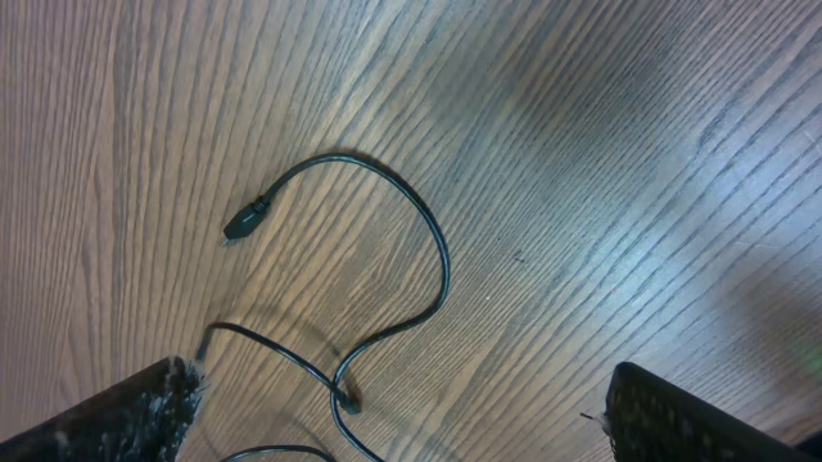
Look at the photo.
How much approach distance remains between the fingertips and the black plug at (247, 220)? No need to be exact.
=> Roughly 0.18 m ahead of the tips.
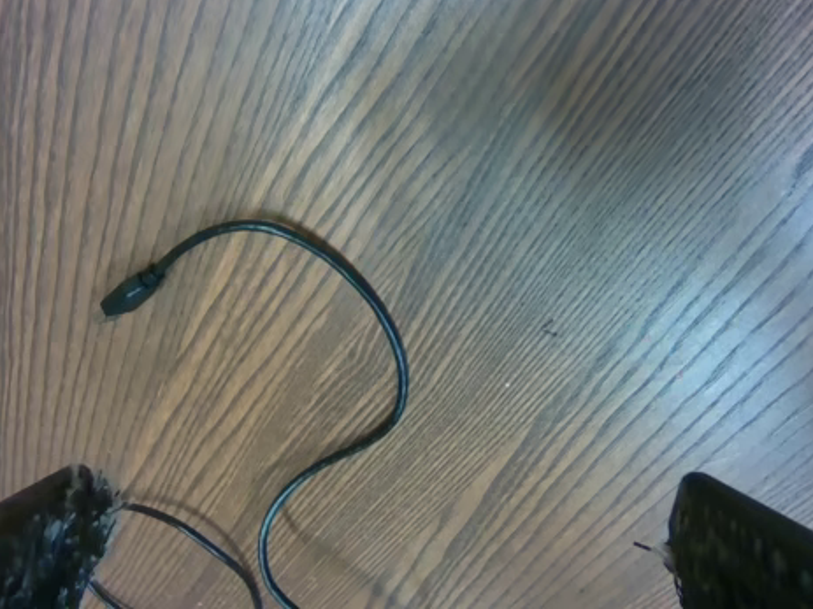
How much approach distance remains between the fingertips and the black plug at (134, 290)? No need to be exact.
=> Roughly 0.18 m ahead of the tips.
